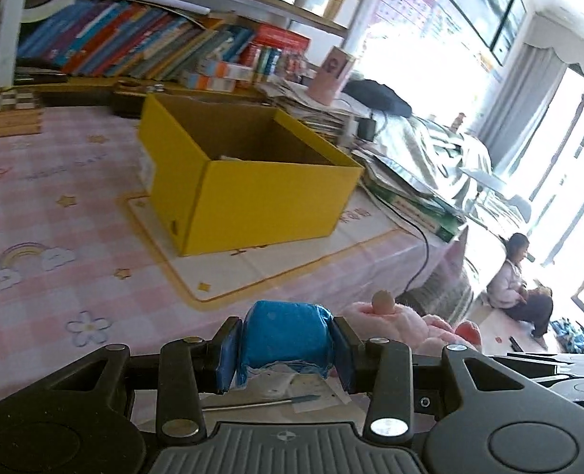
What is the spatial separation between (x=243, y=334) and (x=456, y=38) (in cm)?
252.0

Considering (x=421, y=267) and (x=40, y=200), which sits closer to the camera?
(x=40, y=200)

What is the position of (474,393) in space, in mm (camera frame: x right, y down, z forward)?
(41, 35, 66)

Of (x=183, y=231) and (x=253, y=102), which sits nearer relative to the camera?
(x=183, y=231)

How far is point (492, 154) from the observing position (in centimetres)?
336.9

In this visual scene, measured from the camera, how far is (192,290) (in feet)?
1.119

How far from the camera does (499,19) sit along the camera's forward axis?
6.889 feet

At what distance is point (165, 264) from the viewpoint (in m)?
0.356

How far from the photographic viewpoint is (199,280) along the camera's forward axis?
359 mm

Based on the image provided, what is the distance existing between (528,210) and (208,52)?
2.992 meters

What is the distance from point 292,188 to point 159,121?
0.185 m

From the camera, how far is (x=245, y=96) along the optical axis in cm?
92.7

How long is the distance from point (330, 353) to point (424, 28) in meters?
2.096

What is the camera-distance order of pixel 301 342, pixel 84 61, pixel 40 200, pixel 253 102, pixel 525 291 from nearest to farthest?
pixel 301 342, pixel 40 200, pixel 84 61, pixel 253 102, pixel 525 291

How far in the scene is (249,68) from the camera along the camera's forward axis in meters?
0.901

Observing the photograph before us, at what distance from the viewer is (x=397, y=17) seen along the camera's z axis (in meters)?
1.491

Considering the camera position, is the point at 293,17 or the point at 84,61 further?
the point at 293,17

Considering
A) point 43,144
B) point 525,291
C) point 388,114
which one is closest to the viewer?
point 43,144

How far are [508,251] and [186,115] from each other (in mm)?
2337

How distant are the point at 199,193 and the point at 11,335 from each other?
221 mm

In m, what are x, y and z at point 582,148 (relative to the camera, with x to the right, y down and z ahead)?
(3.214, -0.983, 2.840)

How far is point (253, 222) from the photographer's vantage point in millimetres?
408

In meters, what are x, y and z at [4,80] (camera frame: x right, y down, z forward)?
(-0.547, -0.301, 0.459)
